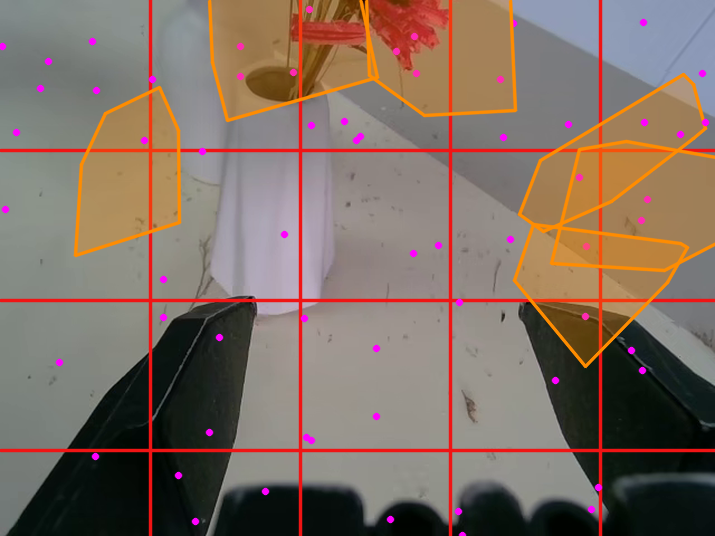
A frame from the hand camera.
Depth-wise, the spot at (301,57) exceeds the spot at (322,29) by 5.6 centimeters.
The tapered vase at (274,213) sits 22.3 centimeters from the camera.
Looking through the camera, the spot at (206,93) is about 29.0 centimeters away.
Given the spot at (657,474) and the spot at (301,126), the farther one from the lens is the spot at (301,126).
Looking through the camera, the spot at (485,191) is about 40.2 centimeters away.
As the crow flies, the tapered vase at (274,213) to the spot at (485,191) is 24.5 centimeters.
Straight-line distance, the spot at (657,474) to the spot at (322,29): 13.0 centimeters.
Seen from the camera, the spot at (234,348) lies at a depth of 9.1 centimeters.
